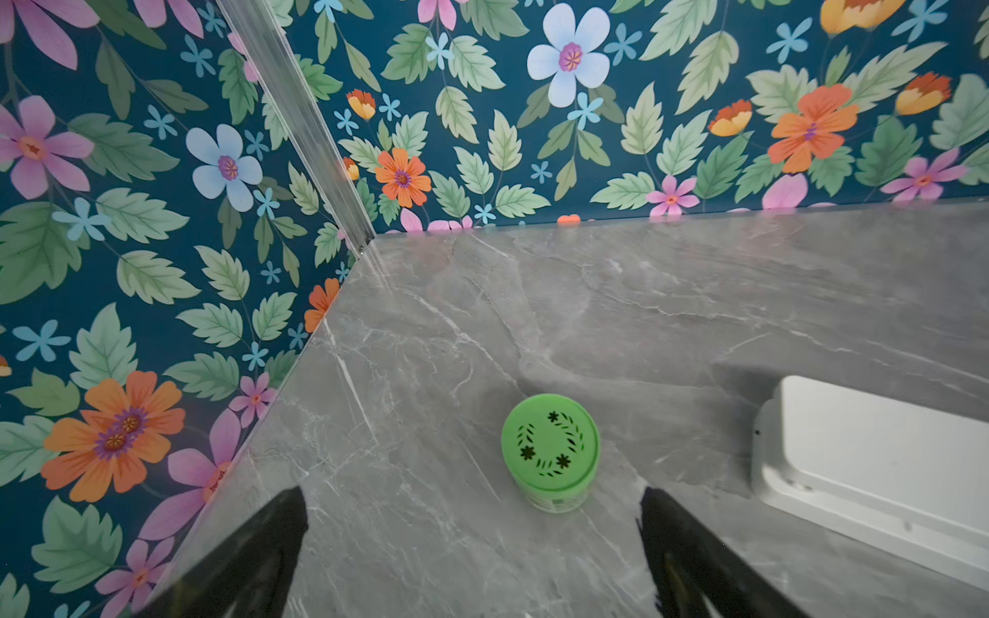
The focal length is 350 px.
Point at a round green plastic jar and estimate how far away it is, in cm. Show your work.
Pixel: (551, 454)
Edge pixels: (512, 476), (596, 426)
Size in the image = √((596 − 512)² + (476 − 426)²) = 98 px
Actual size ≈ 6.6 cm
Distance = focal length × actual size ÷ size in the image = 350 × 6.6 ÷ 98 = 23.6 cm
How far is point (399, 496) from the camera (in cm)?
29.0
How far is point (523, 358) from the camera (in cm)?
35.2
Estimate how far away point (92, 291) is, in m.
0.298
